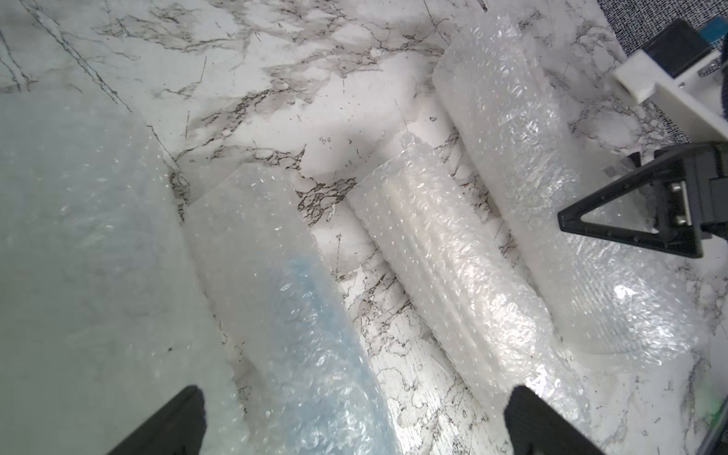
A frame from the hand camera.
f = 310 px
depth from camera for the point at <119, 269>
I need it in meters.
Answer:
That's 0.125 meters.
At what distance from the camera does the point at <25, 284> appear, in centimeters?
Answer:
The camera is 11.4 centimeters from the point at <25, 284>.
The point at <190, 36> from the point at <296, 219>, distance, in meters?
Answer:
Straight line: 0.170 meters.
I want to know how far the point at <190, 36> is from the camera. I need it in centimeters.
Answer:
Roughly 23.4 centimeters from the viewpoint.
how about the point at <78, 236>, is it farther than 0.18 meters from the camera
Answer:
no
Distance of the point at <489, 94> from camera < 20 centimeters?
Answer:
no
